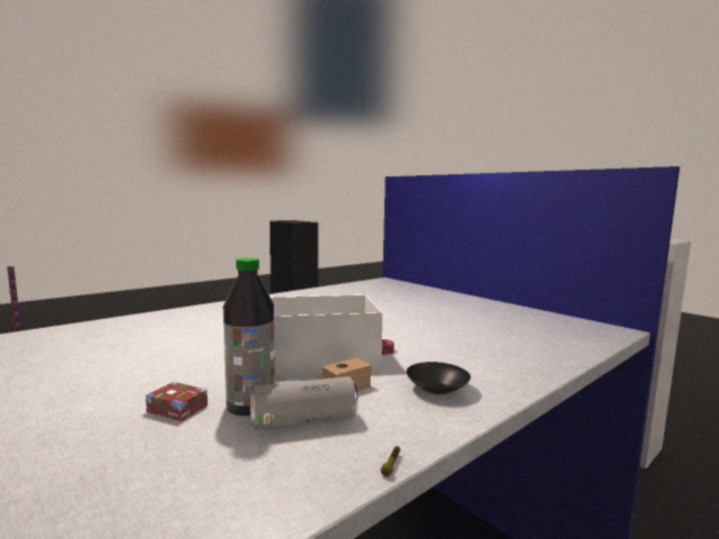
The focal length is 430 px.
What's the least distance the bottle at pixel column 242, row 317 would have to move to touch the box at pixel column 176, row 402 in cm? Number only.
2.5
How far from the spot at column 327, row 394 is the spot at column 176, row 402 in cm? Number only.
19.4
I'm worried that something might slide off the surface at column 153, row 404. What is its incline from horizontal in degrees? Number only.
90
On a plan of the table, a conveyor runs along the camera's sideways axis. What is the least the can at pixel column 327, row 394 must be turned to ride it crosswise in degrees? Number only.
74
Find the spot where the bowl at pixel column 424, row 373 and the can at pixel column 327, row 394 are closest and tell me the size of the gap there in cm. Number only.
9.9
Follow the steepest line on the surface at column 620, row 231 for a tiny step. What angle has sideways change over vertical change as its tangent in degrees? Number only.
0
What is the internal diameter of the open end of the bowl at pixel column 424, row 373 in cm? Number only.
9.4
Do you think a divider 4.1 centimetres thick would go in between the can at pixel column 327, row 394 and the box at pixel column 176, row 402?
yes
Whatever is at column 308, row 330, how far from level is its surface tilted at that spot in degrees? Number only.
90
